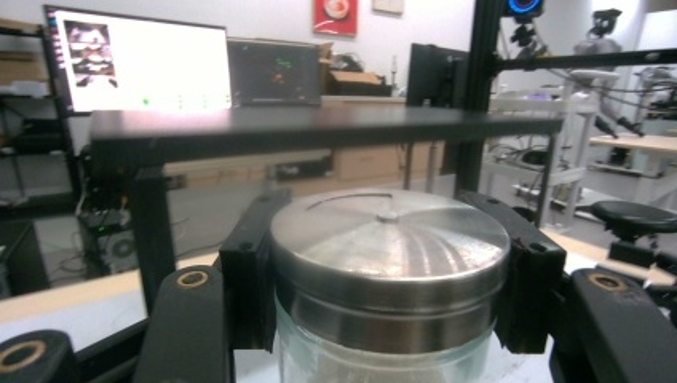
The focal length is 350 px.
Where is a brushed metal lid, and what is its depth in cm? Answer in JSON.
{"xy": [391, 257], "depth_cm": 6.9}
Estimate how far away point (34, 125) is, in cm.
233.5
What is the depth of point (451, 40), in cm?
387.6
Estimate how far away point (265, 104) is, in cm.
168.4
